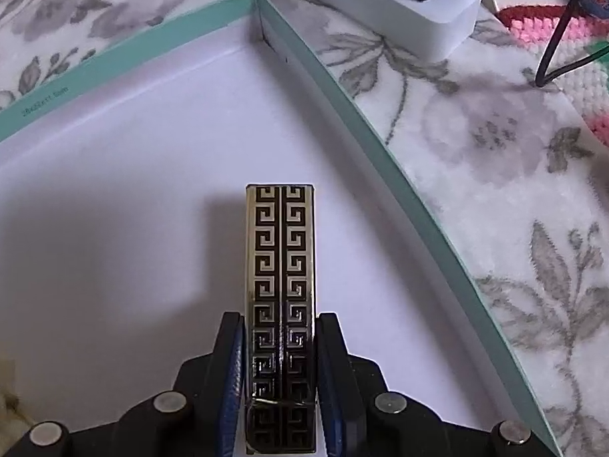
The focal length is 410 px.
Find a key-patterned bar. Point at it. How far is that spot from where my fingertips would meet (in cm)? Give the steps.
Where the fingertips would meet: at (278, 330), depth ≈ 12.9 cm
Key-patterned bar: at (280, 281), depth ≈ 11.4 cm
Ahead = object depth - fingertip depth = 11.4 - 12.9 = -1.5 cm
Right of the fingertips ≈ 0.0 cm
Down from the fingertips ≈ -1.9 cm
Straight-line distance = √(ahead² + right² + down²) = √((-1.5)² + 0.0² + (-1.9)²) = 2.4 cm
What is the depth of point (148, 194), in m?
0.166
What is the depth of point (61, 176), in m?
0.176
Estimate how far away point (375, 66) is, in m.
0.186
